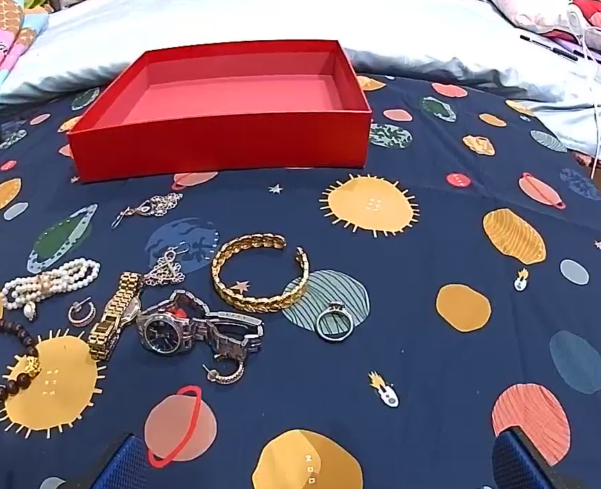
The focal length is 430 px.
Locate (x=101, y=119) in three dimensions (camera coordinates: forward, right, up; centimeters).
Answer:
(36.5, -18.7, 12.4)

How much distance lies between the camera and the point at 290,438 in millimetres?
176

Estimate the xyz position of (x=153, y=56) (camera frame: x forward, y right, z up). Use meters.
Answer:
(0.482, -0.184, 0.242)

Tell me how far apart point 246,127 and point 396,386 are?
21.3 cm

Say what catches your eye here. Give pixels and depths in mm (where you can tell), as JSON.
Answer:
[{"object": "pale blue pillow", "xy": [249, 10], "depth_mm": 698}, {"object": "gold cuff", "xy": [259, 273], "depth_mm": 255}, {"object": "gold watch", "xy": [114, 316], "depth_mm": 221}, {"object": "empty red box", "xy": [221, 142], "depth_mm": 320}, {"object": "pearl bracelet", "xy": [52, 280]}, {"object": "ring", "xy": [335, 321]}]

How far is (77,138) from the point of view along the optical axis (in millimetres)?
303

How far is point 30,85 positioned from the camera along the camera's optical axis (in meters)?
0.497

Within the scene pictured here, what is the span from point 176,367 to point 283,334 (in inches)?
2.31

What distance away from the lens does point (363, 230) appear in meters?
0.284

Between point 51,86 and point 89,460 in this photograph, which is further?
point 51,86

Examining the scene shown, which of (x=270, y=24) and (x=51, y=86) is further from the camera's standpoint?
(x=270, y=24)

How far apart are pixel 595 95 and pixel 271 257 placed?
631 millimetres

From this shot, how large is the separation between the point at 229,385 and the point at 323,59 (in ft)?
1.419

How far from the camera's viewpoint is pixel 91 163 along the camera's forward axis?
321mm

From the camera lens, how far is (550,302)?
240 millimetres

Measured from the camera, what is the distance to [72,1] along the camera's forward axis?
1047 mm

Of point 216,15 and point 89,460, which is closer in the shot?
point 89,460

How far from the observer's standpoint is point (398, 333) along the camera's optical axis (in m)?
0.222
